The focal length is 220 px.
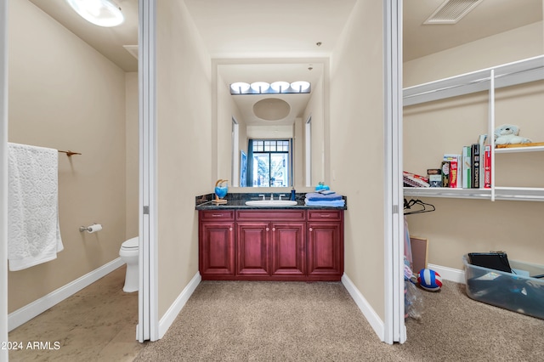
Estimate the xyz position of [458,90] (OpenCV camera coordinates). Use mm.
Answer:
(1943, -943, 2252)

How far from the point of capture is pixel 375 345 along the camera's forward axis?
1.46 meters

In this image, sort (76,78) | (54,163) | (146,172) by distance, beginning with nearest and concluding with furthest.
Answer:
(146,172), (54,163), (76,78)

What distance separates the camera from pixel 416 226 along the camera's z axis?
2535mm

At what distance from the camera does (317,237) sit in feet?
7.72

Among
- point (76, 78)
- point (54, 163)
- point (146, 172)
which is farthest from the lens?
point (76, 78)

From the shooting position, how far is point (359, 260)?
1.94 metres

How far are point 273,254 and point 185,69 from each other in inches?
81.3

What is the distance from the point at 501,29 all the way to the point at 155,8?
3127 millimetres

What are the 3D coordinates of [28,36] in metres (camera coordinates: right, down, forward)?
(-2.04, -1.21, 1.81)

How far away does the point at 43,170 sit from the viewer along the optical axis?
70.8 inches

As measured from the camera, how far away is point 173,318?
173 centimetres

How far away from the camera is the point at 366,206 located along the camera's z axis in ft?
5.91

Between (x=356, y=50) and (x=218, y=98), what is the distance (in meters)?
1.71

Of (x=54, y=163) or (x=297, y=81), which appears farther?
(x=297, y=81)

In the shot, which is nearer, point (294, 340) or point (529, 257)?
point (294, 340)

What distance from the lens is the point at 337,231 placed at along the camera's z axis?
235cm

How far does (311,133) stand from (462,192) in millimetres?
1696

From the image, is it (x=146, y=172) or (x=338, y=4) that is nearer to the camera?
(x=146, y=172)

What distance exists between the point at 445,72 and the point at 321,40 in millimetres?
1442

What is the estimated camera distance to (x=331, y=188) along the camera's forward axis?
2752mm

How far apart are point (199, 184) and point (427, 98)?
2.71m

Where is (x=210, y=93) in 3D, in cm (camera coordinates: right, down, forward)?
(-79, -111, 277)
